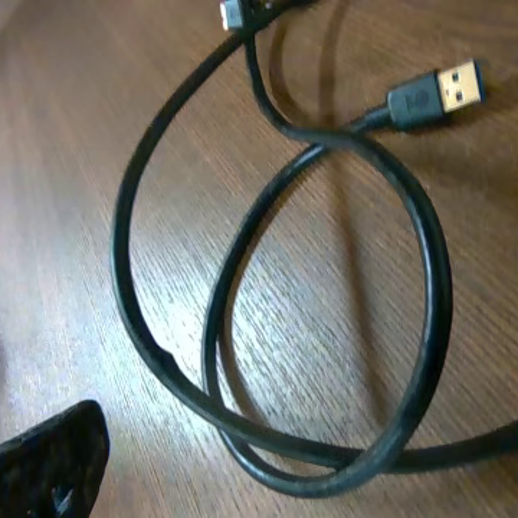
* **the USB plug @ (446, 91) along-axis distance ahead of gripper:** 85 mm
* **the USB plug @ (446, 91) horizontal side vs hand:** right
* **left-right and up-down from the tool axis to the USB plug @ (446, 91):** 39 mm right; 58 mm up
